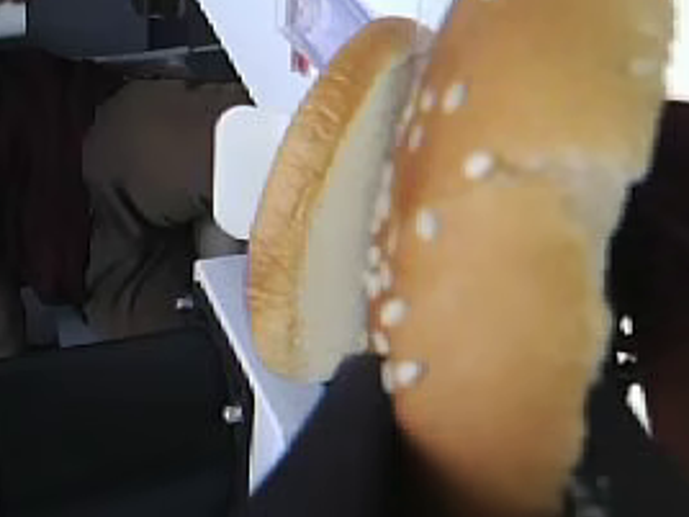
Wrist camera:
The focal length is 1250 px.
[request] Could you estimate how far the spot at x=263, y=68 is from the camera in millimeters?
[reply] approximately 510mm
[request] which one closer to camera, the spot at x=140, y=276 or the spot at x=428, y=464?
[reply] the spot at x=428, y=464
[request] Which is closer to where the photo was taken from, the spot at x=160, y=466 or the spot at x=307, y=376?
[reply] the spot at x=307, y=376
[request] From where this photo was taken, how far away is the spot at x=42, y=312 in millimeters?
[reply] approximately 1956mm
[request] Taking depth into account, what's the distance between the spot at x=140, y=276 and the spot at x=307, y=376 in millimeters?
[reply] approximately 1691mm
